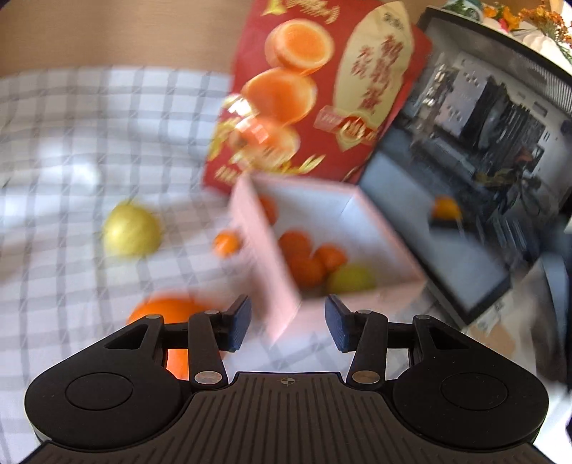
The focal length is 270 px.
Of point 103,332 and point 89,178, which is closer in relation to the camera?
point 103,332

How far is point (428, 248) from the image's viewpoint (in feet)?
1.256

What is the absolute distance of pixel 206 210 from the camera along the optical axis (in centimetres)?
35.4

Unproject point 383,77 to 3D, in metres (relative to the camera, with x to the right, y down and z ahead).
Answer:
(0.134, -0.219, 0.305)

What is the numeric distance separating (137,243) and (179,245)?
0.239 feet

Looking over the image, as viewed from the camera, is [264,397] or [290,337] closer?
[264,397]

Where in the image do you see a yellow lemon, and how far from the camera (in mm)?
[131, 229], 219 mm

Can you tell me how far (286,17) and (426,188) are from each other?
329 mm

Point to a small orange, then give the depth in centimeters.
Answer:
[226, 243], 29.5 centimeters

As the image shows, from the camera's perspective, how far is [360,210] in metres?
0.412

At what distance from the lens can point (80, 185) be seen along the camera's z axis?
240mm

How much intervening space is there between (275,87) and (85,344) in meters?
0.337

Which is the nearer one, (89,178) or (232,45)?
(89,178)

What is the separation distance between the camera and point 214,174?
0.367 metres

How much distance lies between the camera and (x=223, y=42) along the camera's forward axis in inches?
11.29

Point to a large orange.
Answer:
(164, 311)

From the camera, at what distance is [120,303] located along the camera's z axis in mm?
213

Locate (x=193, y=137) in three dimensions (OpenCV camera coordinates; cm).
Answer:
(-13.9, -14.7, 36.6)

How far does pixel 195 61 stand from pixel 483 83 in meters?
0.412

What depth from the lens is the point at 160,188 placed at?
32.9cm
